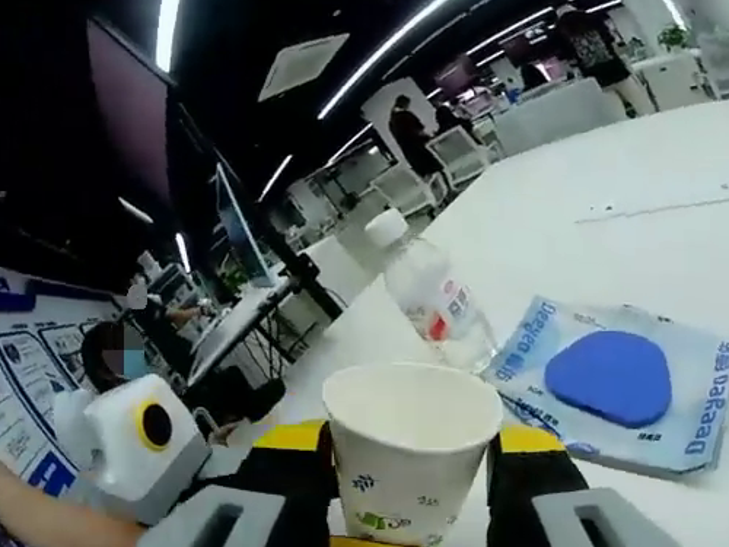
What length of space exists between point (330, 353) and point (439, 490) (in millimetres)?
478

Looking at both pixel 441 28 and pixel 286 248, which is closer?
pixel 286 248

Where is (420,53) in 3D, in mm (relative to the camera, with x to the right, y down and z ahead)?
(838, -3937, 4376)

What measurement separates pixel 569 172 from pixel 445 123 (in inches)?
106.40

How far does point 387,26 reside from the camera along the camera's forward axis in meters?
3.136

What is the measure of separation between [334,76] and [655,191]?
4.651 metres

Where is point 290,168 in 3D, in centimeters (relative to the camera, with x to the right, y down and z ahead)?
(-125.1, -173.4, 480.3)

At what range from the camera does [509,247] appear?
1.470ft

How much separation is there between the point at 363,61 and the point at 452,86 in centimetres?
155.7

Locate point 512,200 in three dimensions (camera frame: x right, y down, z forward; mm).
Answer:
(321, -166, 609)

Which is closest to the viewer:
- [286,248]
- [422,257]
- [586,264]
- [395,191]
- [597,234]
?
[422,257]

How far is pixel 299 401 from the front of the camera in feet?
1.508

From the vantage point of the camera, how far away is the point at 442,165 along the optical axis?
2.990 metres

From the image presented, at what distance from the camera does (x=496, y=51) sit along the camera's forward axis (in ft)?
12.550

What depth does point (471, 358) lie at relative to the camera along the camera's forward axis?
0.255 metres

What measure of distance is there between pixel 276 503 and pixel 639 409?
0.699ft

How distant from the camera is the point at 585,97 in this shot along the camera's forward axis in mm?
710

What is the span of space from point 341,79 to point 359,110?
37.71 inches

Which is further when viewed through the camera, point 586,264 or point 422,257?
point 586,264

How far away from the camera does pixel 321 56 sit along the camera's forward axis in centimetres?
277.0

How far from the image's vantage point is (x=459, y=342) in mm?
249

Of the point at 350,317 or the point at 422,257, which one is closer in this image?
the point at 422,257

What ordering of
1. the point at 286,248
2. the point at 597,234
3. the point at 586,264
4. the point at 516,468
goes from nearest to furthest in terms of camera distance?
the point at 516,468
the point at 586,264
the point at 597,234
the point at 286,248
